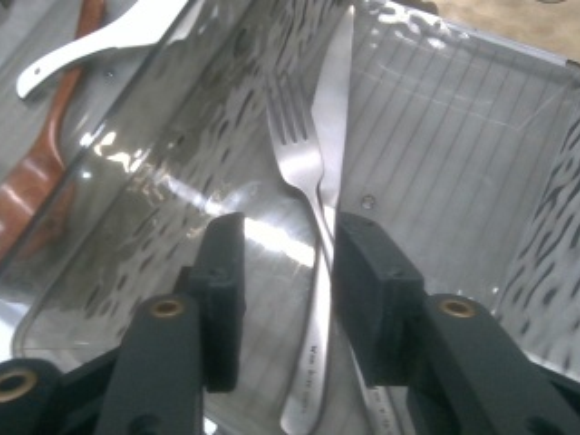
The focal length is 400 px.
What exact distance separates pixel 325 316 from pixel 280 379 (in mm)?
36

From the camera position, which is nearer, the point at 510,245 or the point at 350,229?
the point at 350,229

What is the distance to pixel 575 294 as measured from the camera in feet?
0.461

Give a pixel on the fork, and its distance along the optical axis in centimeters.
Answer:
(299, 160), 21.3 centimeters

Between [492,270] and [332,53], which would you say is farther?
[332,53]

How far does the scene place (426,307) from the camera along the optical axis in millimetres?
72

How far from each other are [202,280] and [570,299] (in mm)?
131

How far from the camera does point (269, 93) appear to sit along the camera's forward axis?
0.735 ft

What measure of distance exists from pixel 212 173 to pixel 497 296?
0.496 ft

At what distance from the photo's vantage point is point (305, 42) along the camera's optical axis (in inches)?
9.34

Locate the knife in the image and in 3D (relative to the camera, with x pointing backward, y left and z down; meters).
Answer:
[338,100], at (-0.228, -0.027, -0.067)

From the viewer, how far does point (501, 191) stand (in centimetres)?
21.3

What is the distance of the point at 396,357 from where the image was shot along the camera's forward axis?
0.254ft

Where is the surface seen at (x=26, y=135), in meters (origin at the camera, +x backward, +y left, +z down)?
(-0.226, 0.161, -0.050)

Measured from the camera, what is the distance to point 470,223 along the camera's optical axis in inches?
8.15

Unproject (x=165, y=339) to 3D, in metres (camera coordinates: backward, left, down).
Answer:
(-0.061, 0.020, 0.019)

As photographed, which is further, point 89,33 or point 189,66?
point 89,33

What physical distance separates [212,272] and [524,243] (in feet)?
0.585

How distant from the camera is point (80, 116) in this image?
22.9 cm
